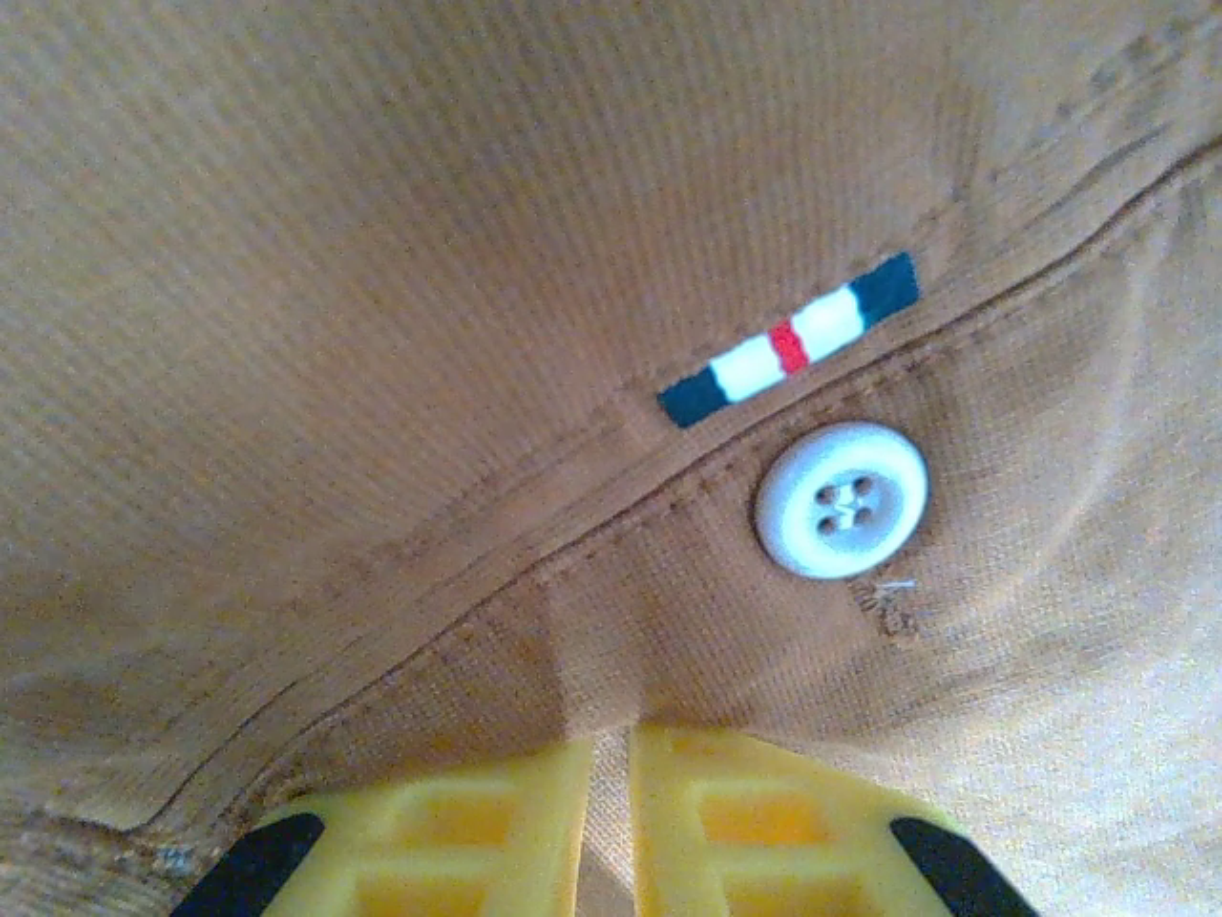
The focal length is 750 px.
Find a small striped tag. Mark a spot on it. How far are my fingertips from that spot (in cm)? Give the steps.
Where the fingertips would meet: at (604, 739), depth ≈ 9.4 cm
Small striped tag: at (833, 319), depth ≈ 6.7 cm
Forward = object depth - fingertip depth = 6.7 - 9.4 = -2.7 cm
Right of the fingertips ≈ 2.0 cm
Down from the fingertips ≈ -4.7 cm
Straight-line distance = sqrt(forward^2 + right^2 + down^2) = sqrt((-2.7)^2 + 2.0^2 + (-4.7)^2) = 5.8 cm
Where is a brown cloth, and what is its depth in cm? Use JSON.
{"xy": [363, 272], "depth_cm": 5.5}
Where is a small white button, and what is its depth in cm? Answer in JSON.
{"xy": [842, 497], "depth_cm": 7.4}
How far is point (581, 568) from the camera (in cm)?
7.3
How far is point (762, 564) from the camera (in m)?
0.08
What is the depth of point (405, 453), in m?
0.06
